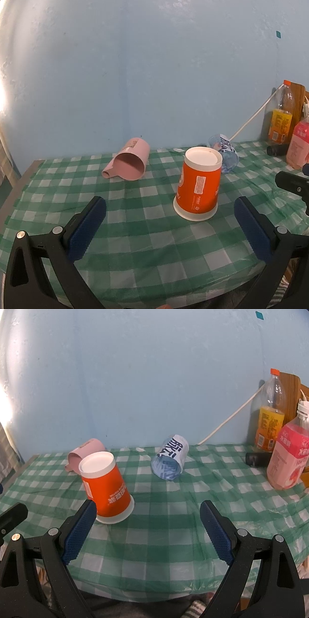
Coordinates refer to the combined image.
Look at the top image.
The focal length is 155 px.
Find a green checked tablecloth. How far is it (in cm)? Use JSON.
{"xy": [145, 223], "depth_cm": 24.3}
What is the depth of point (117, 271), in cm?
15.8
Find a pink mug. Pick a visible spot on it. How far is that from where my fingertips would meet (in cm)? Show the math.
Where the fingertips would meet: pixel (169, 191), depth ≈ 13.1 cm
Pink mug: pixel (127, 163), depth ≈ 36.6 cm
Ahead = object depth - fingertip depth = 36.6 - 13.1 = 23.5 cm
Right of the fingertips ≈ -10.2 cm
Down from the fingertips ≈ -0.5 cm
Straight-line distance = √(ahead² + right² + down²) = √(23.5² + (-10.2)² + (-0.5)²) = 25.6 cm
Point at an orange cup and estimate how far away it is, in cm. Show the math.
Position in the image: (199, 187)
Edges: (178, 181), (219, 185)
Size in the image = √((219 - 178)² + (185 - 181)²) = 41 px
Real size ≈ 6.5 cm
Depth = focal length × real size / size in the image = 155 × 6.5 / 41 = 24.6 cm
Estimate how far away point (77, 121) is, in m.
0.393
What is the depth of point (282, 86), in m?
0.465
